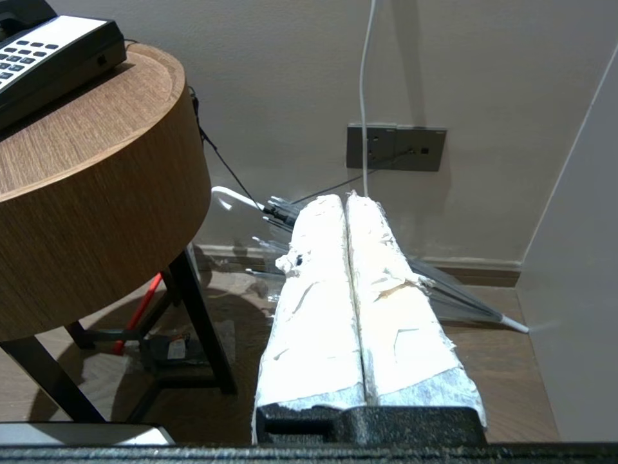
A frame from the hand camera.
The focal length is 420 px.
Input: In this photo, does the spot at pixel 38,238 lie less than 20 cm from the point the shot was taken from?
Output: no
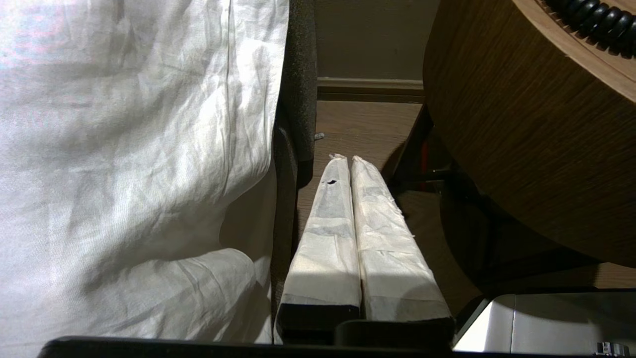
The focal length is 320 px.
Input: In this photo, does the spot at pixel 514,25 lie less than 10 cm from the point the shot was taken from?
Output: no
